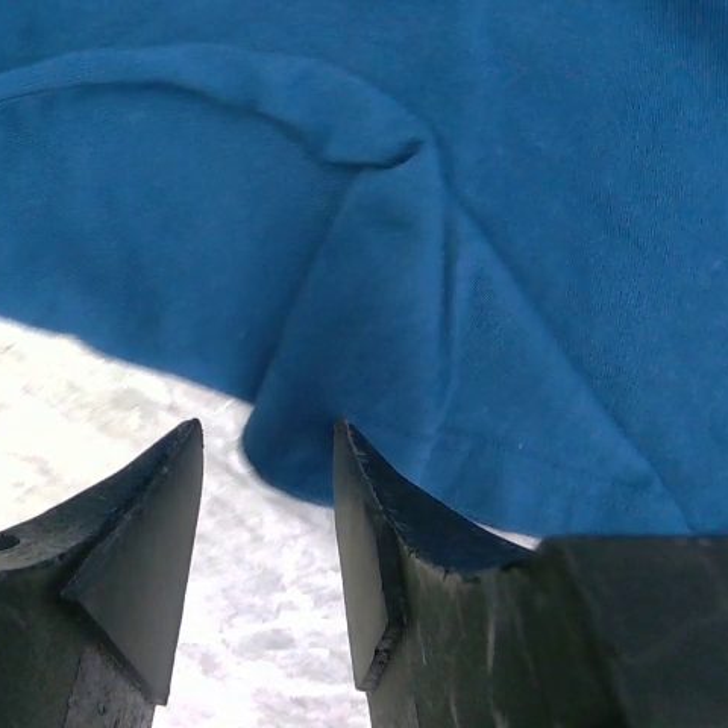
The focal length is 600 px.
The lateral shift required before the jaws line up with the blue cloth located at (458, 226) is 5.0 cm to the right.
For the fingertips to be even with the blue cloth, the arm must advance 4.6 cm.
